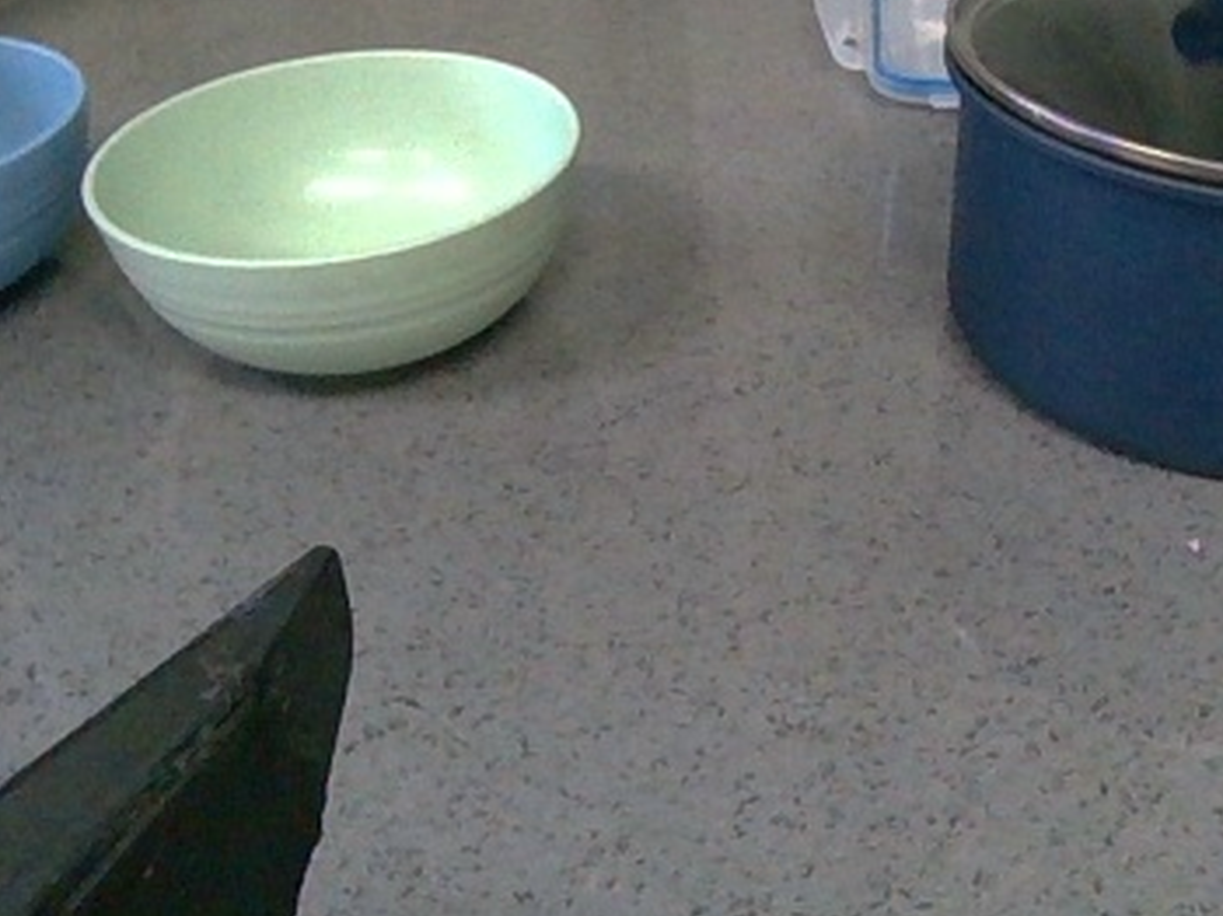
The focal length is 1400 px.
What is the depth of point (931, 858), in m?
0.251
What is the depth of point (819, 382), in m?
0.379
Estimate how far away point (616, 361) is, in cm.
38.8
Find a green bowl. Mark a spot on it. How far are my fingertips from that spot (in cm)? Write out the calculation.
Where the fingertips would meet: at (889, 588), depth ≈ 10.0 cm
Green bowl: at (333, 215), depth ≈ 43.1 cm
Forward = object depth - fingertip depth = 43.1 - 10.0 = 33.1 cm
Right of the fingertips ≈ -14.7 cm
Down from the fingertips ≈ -4.1 cm
Distance = √(forward² + right² + down²) = √(33.1² + (-14.7)² + (-4.1)²) = 36.4 cm
